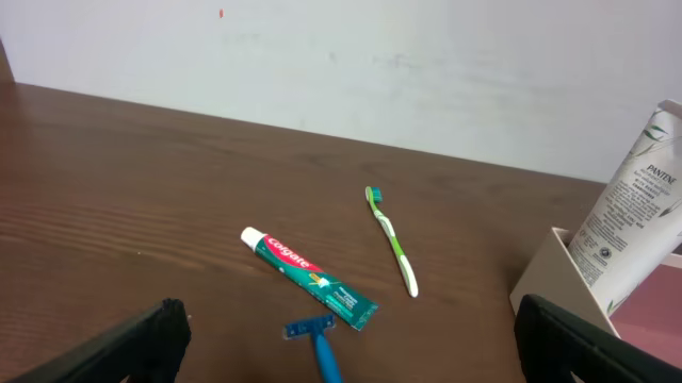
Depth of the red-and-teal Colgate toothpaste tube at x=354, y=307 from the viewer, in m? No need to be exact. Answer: About 0.29 m
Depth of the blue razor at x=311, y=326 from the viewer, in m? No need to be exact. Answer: About 0.28 m
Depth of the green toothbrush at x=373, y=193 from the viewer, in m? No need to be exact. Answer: About 0.45 m
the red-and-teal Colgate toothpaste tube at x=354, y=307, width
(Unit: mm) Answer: About 23 mm
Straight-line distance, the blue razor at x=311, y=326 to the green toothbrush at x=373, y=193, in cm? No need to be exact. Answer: About 21 cm
